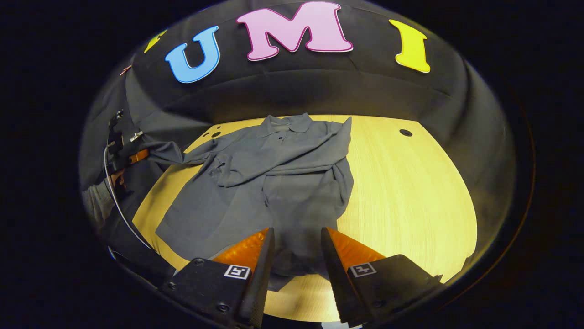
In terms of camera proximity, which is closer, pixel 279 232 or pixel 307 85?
pixel 279 232

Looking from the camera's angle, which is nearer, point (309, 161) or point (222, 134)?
point (309, 161)

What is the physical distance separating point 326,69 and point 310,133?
267 millimetres

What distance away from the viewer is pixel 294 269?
0.534 feet

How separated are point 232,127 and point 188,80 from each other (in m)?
0.370

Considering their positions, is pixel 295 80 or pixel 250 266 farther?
pixel 295 80

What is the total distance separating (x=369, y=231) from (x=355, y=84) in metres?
0.504

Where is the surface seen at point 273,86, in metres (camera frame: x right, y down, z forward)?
(-0.074, -0.352, 0.474)

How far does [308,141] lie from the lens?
1.294 ft

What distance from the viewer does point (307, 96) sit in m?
0.497

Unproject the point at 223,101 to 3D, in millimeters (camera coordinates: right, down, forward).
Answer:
(-322, -352, 563)

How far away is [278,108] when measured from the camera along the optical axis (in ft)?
1.915

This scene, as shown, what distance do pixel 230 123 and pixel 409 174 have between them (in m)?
0.825

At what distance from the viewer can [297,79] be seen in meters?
0.433

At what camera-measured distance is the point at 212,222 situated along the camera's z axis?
0.869 feet

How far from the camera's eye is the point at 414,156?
0.310 metres

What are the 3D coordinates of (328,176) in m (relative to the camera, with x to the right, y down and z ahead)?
(0.075, 0.019, 0.304)

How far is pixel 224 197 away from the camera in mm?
319

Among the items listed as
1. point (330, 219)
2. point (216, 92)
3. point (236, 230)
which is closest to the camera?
point (330, 219)

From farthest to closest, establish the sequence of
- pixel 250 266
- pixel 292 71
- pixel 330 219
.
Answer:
pixel 292 71, pixel 330 219, pixel 250 266

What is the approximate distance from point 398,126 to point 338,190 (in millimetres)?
443

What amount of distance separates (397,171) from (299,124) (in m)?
0.391

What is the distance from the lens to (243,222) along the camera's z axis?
25.9 cm
